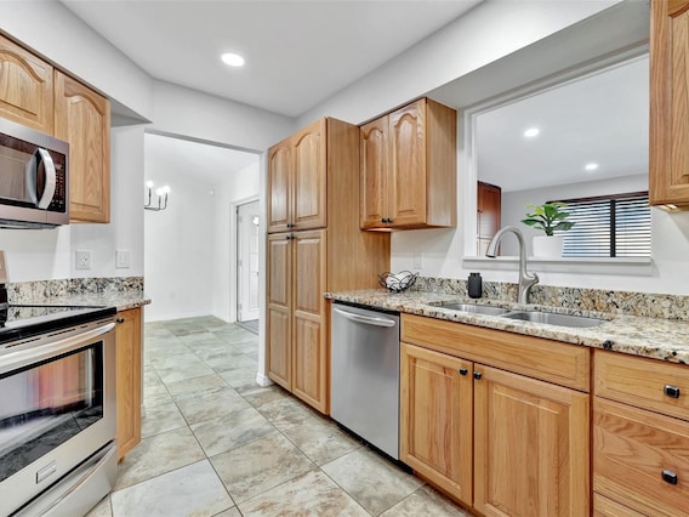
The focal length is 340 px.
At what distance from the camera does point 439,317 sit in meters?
1.64

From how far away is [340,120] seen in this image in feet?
8.25

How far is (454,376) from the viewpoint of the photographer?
1.59 m

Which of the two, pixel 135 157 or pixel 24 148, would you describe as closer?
pixel 24 148

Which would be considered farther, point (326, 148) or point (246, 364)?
point (246, 364)

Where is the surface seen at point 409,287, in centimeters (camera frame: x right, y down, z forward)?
(48, 21, 250)

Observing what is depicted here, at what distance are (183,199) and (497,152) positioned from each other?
535 centimetres

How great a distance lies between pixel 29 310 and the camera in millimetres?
1632

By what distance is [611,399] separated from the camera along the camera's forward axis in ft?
3.62

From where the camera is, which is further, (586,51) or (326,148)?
(326,148)

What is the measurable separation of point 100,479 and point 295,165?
7.37 ft

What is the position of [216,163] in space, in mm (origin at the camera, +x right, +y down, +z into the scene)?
(-2021, -1508, 5356)

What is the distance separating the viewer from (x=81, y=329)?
1535mm

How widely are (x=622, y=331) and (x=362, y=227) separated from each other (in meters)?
1.72

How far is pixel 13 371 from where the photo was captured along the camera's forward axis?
1.27m

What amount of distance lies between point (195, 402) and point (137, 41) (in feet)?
8.69

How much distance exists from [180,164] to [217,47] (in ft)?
13.4

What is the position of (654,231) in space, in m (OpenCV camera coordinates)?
(1.43, -0.13, 1.53)

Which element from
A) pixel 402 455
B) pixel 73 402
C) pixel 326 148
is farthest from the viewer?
pixel 326 148

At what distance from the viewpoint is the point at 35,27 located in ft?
5.67

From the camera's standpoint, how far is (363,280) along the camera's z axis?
2.61 metres

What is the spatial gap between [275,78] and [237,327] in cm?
404

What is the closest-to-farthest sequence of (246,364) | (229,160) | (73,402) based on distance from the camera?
(73,402) < (246,364) < (229,160)
